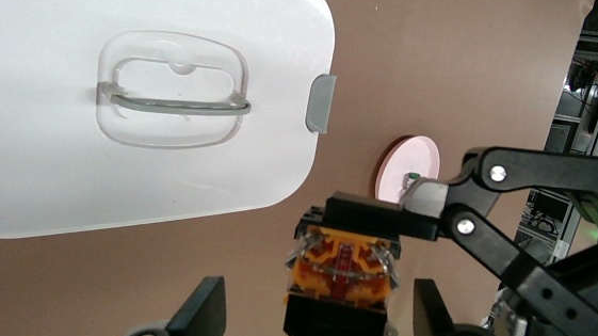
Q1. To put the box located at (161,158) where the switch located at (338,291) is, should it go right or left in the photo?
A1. Right

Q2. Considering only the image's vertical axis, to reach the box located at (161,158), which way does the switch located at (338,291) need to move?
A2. Up

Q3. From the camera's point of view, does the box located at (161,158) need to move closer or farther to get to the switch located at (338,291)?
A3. Closer

